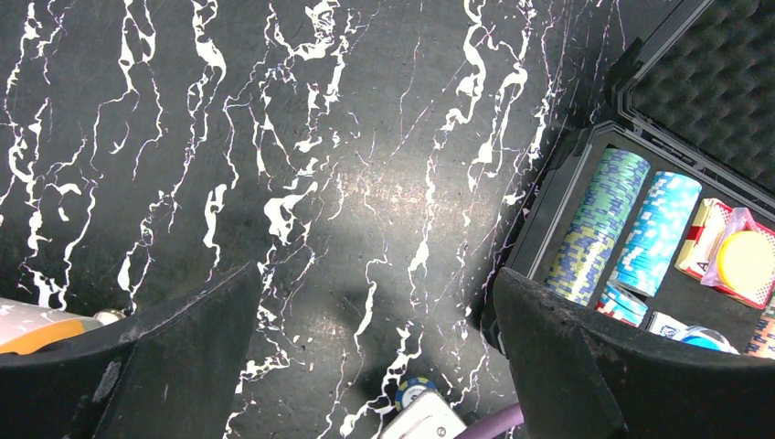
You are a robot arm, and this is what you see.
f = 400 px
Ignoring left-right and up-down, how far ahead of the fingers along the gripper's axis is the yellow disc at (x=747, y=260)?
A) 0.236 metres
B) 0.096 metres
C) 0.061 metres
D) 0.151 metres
B
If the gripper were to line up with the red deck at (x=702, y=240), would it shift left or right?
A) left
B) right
B
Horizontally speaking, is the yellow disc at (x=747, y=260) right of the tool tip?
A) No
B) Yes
B
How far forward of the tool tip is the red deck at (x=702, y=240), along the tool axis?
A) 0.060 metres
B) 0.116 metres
B
